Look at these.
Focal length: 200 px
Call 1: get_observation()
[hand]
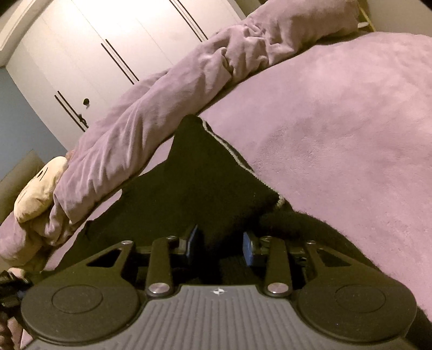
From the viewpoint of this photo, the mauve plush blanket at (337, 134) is 17.4cm away.
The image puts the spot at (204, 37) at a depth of 161.3cm.
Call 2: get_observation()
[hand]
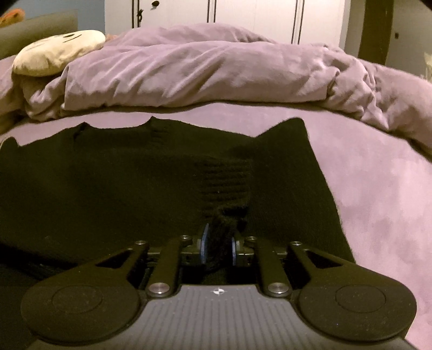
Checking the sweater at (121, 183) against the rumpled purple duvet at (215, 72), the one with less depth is the sweater.
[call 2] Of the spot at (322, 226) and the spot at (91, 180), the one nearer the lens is the spot at (322, 226).
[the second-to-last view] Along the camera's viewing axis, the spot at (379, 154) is 12.8cm out.
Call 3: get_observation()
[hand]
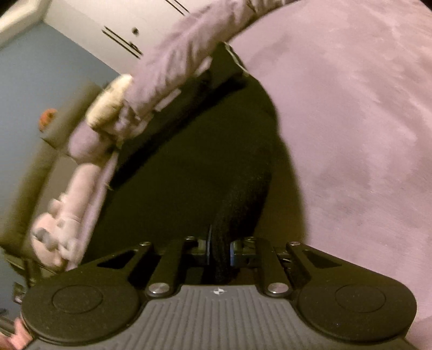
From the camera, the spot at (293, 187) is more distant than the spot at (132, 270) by 11.7cm.
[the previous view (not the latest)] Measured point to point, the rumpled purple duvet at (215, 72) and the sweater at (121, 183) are 28.8cm apart.
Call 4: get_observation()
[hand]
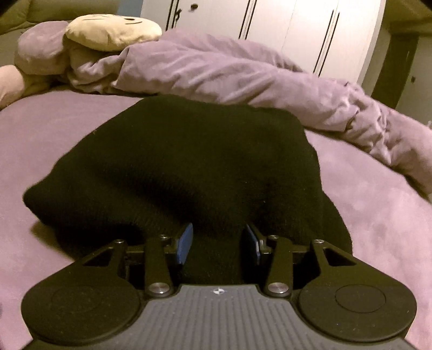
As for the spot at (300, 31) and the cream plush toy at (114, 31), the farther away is the spot at (300, 31).
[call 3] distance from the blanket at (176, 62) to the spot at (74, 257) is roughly 86.4cm
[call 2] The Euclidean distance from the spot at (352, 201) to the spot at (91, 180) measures 29.1cm.
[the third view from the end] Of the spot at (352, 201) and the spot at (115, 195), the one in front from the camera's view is the spot at (115, 195).
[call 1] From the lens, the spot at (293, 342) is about 3.3cm away.
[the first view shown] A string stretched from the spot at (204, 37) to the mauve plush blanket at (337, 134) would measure 200.0cm.
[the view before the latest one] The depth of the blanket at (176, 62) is 63.4cm.
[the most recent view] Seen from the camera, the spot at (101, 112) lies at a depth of 34.7cm.
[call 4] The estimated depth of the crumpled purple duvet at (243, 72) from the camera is 43.7cm.
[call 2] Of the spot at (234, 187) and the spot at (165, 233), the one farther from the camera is the spot at (234, 187).
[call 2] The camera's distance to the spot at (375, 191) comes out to 21.0cm.
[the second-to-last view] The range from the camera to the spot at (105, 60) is 198.1cm.
